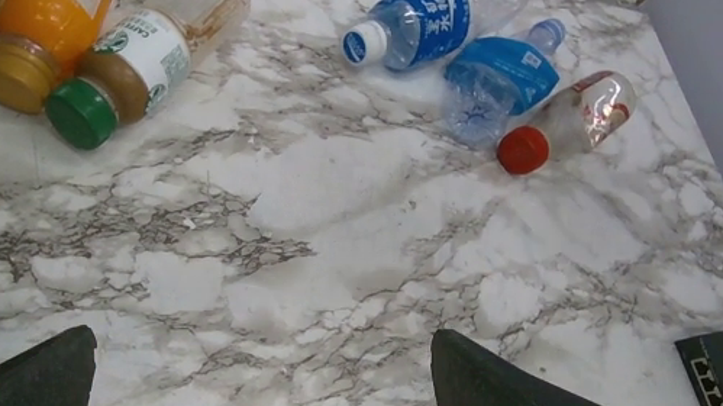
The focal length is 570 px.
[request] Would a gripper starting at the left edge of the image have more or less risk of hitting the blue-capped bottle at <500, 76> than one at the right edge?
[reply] less
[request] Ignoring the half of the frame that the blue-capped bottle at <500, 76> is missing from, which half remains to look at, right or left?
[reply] right
